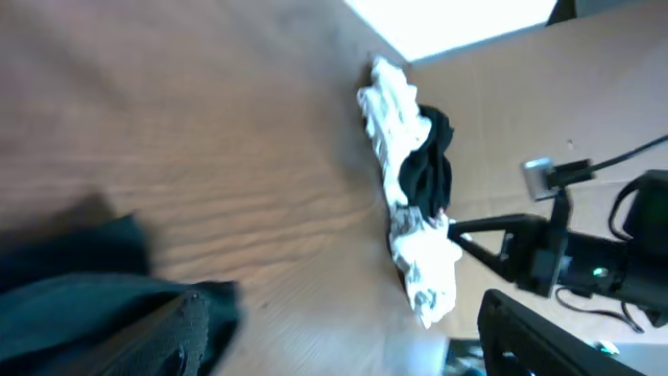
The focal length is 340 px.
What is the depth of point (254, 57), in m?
0.31
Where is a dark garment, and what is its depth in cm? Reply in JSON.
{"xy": [81, 292], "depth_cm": 12.3}
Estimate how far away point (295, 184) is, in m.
0.34
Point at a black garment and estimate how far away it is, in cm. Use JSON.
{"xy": [425, 172], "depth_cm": 65.9}
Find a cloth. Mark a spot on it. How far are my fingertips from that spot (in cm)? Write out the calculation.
Where the fingertips would meet: pixel (333, 308), depth ≈ 9.5 cm
Cloth: pixel (425, 254), depth ≈ 62.1 cm
Forward = object depth - fingertip depth = 62.1 - 9.5 = 52.6 cm
Right of the fingertips ≈ 16.3 cm
Down from the fingertips ≈ 8.6 cm
Total distance = sqrt(forward^2 + right^2 + down^2) = sqrt(52.6^2 + 16.3^2 + 8.6^2) = 55.7 cm
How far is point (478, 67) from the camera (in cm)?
91.9
